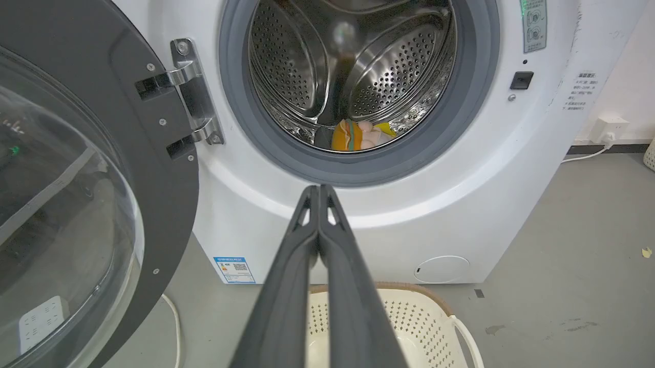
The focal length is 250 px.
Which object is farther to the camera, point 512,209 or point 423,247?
point 423,247

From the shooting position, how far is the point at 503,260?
64.3 cm

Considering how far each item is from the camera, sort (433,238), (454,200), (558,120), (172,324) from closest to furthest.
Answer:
(558,120)
(454,200)
(433,238)
(172,324)

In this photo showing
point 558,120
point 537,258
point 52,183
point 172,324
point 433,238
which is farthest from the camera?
point 537,258

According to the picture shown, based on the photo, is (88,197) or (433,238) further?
(433,238)

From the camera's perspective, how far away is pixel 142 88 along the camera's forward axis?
0.253 metres

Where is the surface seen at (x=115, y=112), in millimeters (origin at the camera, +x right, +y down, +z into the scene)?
(-205, -69, 231)

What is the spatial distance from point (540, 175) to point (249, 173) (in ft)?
1.472

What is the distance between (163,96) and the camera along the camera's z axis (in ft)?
0.876

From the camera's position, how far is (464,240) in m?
0.469

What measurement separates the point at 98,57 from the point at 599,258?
41.43 inches

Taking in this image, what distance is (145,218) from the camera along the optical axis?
11.21 inches

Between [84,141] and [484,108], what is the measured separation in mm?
452

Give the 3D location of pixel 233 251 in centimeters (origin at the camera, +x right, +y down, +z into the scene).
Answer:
(-19.4, 13.8, 51.1)

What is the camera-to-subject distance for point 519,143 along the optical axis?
0.341m

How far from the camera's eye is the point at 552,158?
1.140 feet

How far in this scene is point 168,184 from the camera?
300mm

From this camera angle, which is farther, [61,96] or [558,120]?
[558,120]

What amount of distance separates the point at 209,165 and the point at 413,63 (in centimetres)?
56.4

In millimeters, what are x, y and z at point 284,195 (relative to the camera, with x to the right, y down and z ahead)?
(-76, 20, 436)

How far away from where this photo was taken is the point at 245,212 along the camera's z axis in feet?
1.435

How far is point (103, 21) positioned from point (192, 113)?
0.463 ft

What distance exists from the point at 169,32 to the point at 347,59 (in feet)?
1.468
